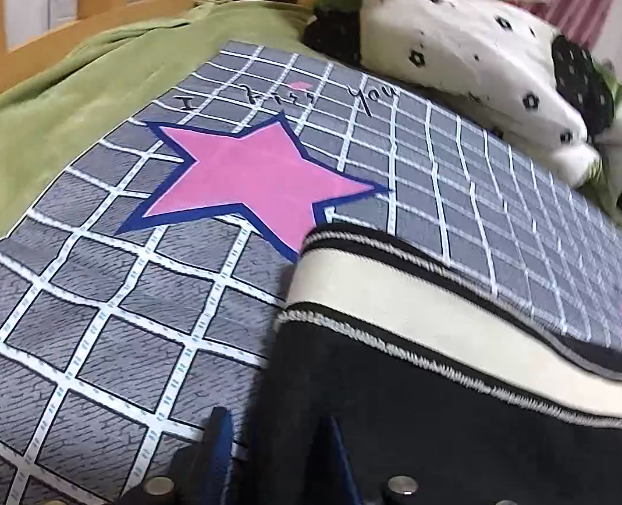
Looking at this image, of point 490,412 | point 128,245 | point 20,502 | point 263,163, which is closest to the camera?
point 20,502

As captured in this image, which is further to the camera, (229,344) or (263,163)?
(263,163)

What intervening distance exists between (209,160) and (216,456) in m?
0.190

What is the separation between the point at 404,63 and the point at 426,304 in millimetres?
443

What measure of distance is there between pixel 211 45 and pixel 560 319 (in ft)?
1.540

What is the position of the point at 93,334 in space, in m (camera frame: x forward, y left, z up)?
(0.127, 0.091, -0.031)

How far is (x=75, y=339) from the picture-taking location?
12.2cm

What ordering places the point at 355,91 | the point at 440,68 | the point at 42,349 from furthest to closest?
the point at 440,68, the point at 355,91, the point at 42,349

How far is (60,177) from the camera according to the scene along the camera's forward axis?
180 mm

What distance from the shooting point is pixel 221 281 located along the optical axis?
166mm

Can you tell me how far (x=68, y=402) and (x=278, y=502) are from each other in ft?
0.287

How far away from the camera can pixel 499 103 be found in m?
0.427

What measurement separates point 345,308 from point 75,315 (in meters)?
0.115

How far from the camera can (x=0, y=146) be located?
0.185 m

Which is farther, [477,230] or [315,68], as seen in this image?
[315,68]

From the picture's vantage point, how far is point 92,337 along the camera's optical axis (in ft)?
0.413

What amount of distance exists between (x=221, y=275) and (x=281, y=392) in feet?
0.240

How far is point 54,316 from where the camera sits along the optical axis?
0.410ft

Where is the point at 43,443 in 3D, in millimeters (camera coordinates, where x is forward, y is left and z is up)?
(89, 97, -64)

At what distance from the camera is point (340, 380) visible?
121 millimetres

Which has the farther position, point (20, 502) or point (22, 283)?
point (22, 283)

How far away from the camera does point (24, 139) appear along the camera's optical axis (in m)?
0.198

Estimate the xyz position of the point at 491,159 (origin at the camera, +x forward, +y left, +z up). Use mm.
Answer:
(392, -221, 124)
